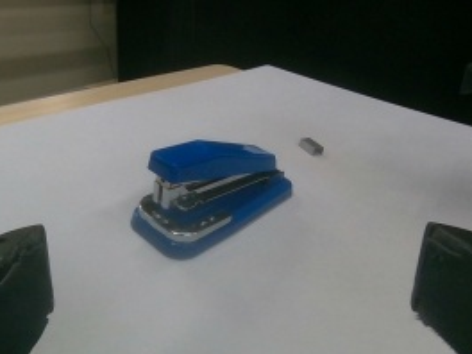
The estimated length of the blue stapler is 11 centimetres.
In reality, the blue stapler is 7 centimetres wide.
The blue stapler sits 28 centimetres from the camera.
